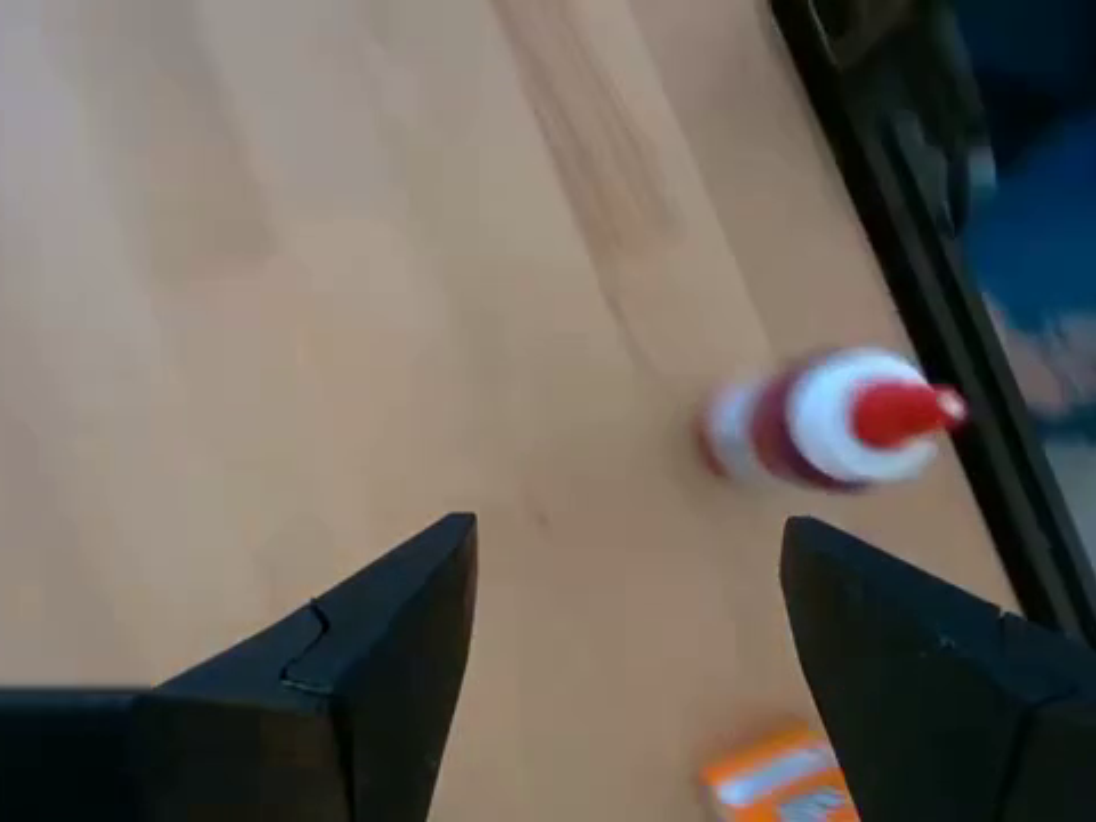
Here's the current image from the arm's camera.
The red cap @ column 900, row 409 is approximately 11 mm in width.
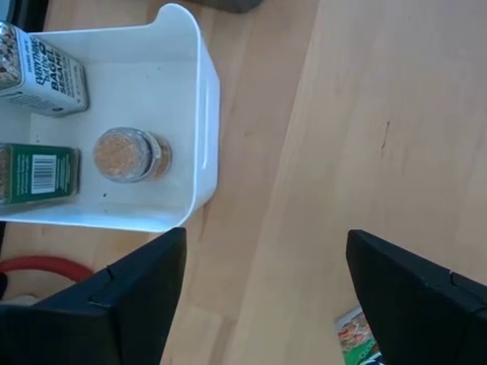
The small jar @ column 132, row 152 is approximately 38 mm in width.
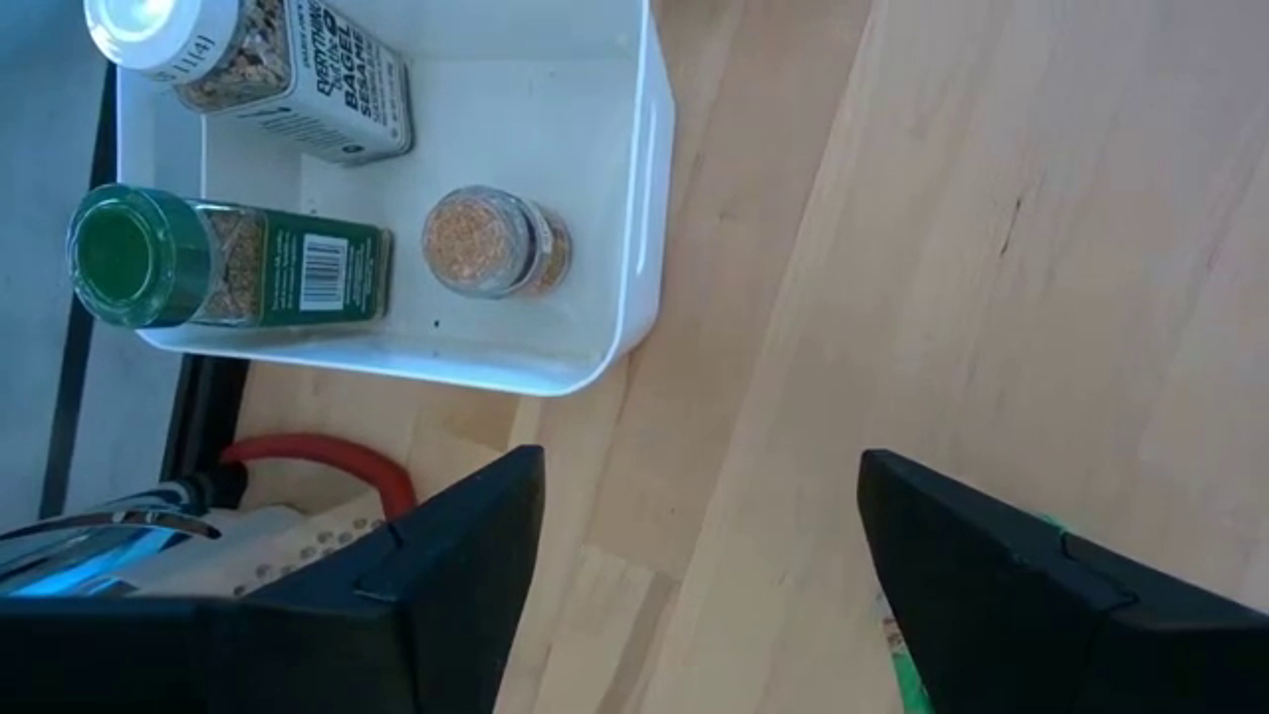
The green-capped spice bottle @ column 183, row 260 is approximately 40 mm in width.
